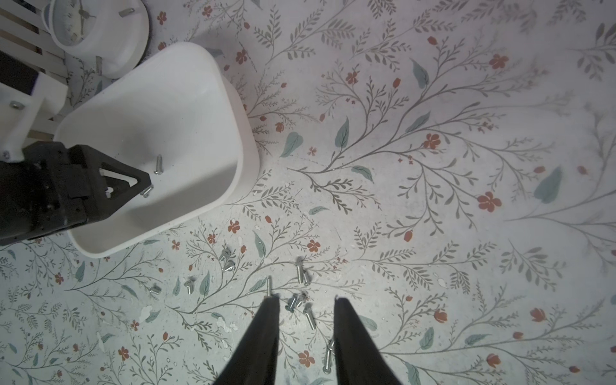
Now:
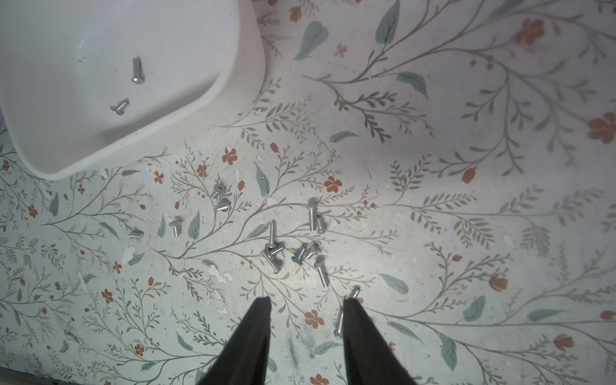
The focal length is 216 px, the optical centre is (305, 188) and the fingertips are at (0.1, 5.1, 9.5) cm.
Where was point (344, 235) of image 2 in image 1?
[325, 285]
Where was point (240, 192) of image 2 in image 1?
[242, 254]
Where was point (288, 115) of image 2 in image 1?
[277, 196]
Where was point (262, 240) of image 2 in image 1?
[261, 293]
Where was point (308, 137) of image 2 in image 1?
[293, 211]
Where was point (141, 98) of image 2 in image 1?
[163, 184]
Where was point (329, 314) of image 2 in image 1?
[318, 353]
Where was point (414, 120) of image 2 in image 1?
[366, 198]
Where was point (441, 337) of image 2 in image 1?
[406, 364]
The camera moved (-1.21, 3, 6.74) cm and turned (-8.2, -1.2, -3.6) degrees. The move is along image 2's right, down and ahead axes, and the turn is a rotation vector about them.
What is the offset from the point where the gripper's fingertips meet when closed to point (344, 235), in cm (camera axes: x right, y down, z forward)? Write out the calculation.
Same point in image 1: (325, 285)
Lens distortion: small
With the camera's turn undone = (325, 285) rotated by (8.2, 1.2, 3.6) degrees = (324, 251)
Parallax in x = 324 - 344 = -20 px
Pixels from centre = 324 - 305 = 19 px
Depth = (focal length * move right - pixels from centre * move ahead) / parallax = (216 * (-1.21) - 19 * 6.74) / (-20) = (-261.36 - 128.06) / (-20) = -389.42 / (-20) = 19.5 cm
Right of the camera: about 3.5 cm
Down from the camera: about 3.9 cm
Offset = (right, down, depth) - fingertips = (3.5, 3.9, 19.5) - (0.1, 5.1, 9.5) = (3.4, -1.2, 10.0) cm
Would the fingertips close on that exact spot? no
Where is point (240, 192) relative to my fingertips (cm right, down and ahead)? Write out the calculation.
Same point in image 1: (242, 254)
Lens distortion: small, but non-square pixels can throw off triangulation
Depth by eye: about 21.6 cm
Right of the camera = (x - centre x) * depth / focal length = (240 - 305) * 21.6 / 216 = -6.5 cm
Down from the camera = (y - centre y) * depth / focal length = (192 - 188) * 21.6 / 216 = 0.4 cm
Offset = (right, down, depth) - fingertips = (-6.5, 0.4, 21.6) - (0.1, 5.1, 9.5) = (-6.6, -4.7, 12.1) cm
Would the fingertips close on that exact spot? no
